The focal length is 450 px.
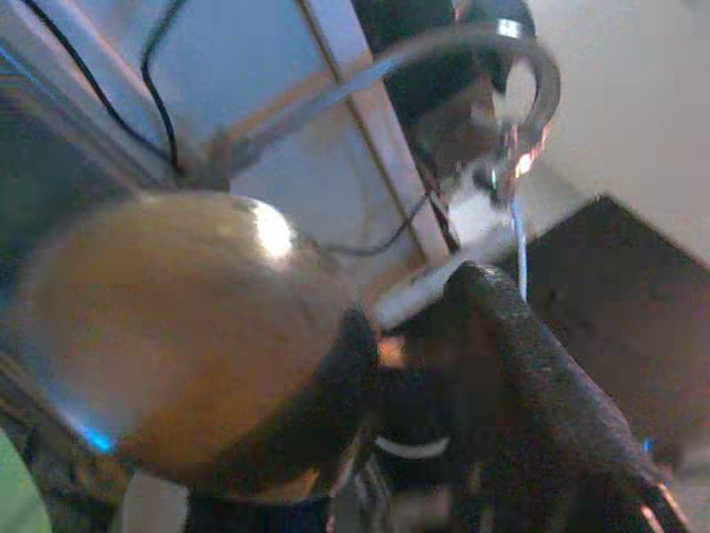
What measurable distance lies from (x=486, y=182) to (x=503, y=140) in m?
0.037

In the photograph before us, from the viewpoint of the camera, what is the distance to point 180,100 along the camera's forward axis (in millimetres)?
425

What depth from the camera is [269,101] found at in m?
0.456

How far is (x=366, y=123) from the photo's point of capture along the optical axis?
1.677ft

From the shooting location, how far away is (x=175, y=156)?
1.436 ft

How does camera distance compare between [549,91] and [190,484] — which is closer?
[190,484]

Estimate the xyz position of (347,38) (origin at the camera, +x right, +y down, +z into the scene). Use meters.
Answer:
(-0.010, -0.220, 0.429)

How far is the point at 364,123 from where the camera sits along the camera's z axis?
0.513 m

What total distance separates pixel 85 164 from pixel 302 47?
0.734 feet

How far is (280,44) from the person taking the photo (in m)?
0.423

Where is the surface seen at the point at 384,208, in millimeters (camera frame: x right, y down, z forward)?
(37, -86, 646)

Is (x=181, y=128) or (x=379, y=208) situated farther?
(x=379, y=208)

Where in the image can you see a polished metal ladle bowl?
(190,334)

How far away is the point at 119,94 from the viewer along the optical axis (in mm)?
391

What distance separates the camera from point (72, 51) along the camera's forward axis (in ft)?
1.170

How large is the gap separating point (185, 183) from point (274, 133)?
0.316 feet

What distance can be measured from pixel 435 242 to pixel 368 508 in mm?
386

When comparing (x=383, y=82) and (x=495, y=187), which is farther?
(x=383, y=82)
